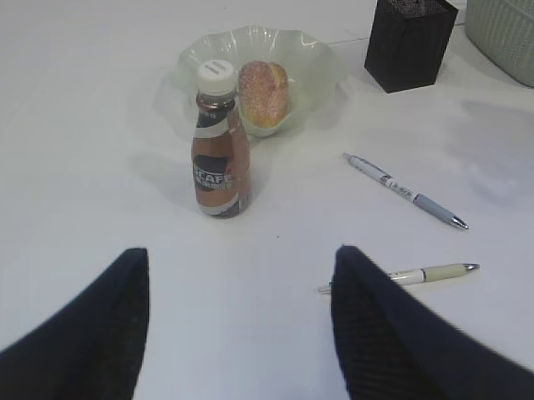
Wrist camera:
**Question:** The coffee bottle located at (219, 147), relative to the gripper: left side or right side? Tell me briefly.
**Answer:** To reach the coffee bottle located at (219, 147), the hand has to go left.

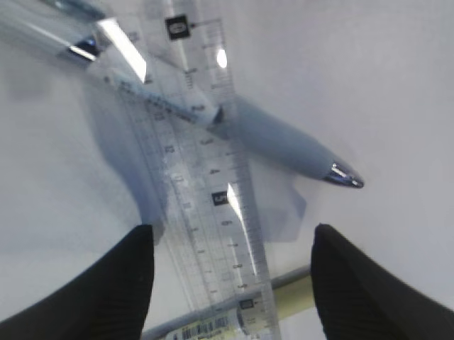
**Question:** The ruler located at (197, 168), relative to the gripper: left side or right side? Tell me briefly.
**Answer:** To reach the ruler located at (197, 168), the hand has to go left.

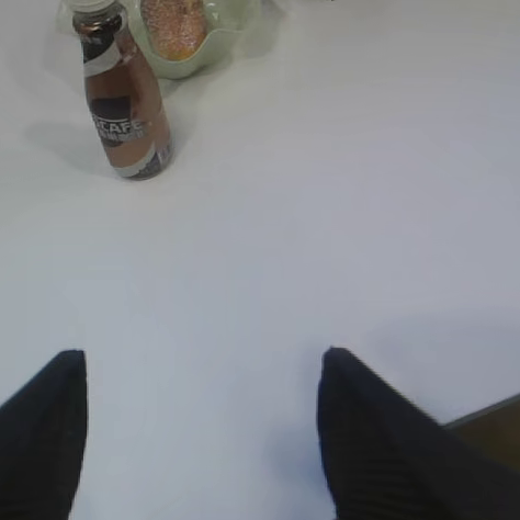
**Question:** The coffee bottle located at (123, 95), relative to the gripper: left side or right side? Tell me briefly.
**Answer:** To reach the coffee bottle located at (123, 95), the hand has to go left.

